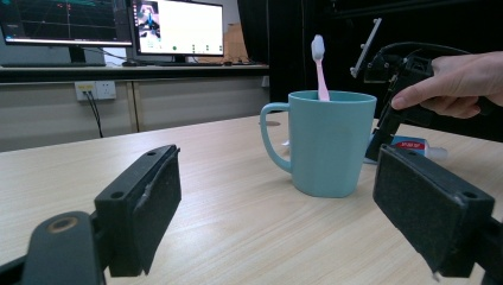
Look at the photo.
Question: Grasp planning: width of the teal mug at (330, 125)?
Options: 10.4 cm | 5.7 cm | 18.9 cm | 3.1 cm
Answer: 10.4 cm

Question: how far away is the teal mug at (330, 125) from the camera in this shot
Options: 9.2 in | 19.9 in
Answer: 9.2 in

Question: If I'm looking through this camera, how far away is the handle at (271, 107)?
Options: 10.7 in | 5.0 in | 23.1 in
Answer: 10.7 in

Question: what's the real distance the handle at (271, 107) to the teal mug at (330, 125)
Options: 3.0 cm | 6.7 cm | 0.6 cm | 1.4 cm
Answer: 6.7 cm

